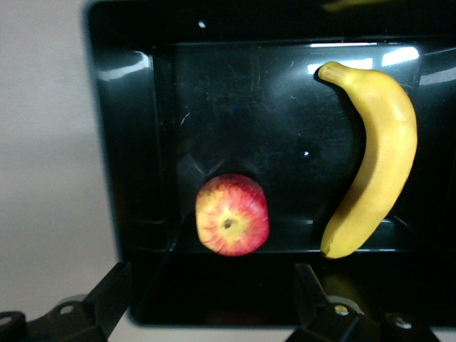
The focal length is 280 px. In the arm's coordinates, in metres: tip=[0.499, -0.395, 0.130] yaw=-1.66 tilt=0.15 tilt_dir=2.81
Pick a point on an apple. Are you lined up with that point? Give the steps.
Apple: at (231, 215)
Spot straight below the gripper: (221, 228)
Offset right in the image ≈ 0.010 m
Offset up in the image ≈ 0.012 m
Image right, in the arm's axes = (cos(yaw), sin(yaw)) = (cos(-1.66), sin(-1.66)) = (-0.089, -0.996)
Image up, in the arm's axes = (-sin(yaw), cos(yaw)) = (0.996, -0.089)
Move = offset right * image right + offset up * image up = 0.010 * (-0.089, -0.996) + 0.012 * (0.996, -0.089) = (0.011, -0.011) m
Target = tip + move = (0.499, -0.395) + (0.011, -0.011) = (0.510, -0.406) m
Length of the move = sqrt(0.011^2 + (-0.011)^2) = 0.016 m
Lined up (within 0.02 m)? 0.016 < 0.02, so yes
